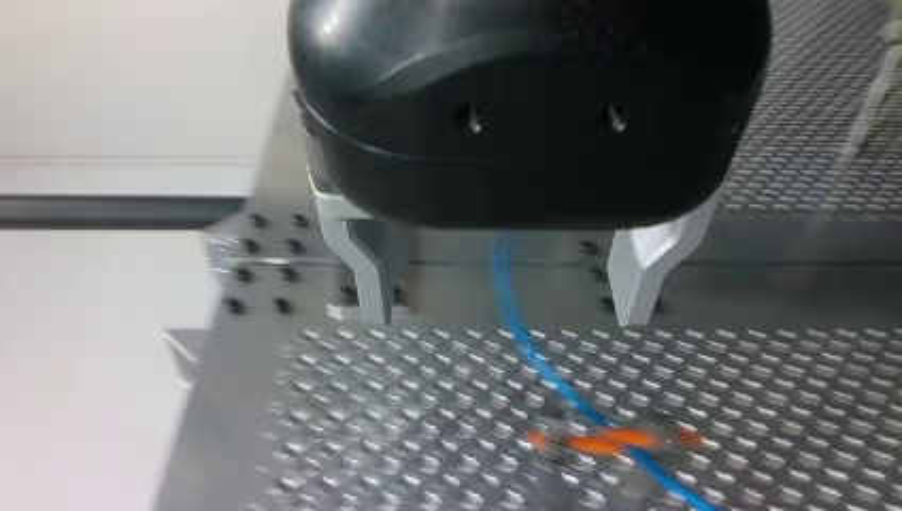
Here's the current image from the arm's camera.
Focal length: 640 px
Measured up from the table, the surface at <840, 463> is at 0 millimetres.
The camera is 292 millimetres above the table.
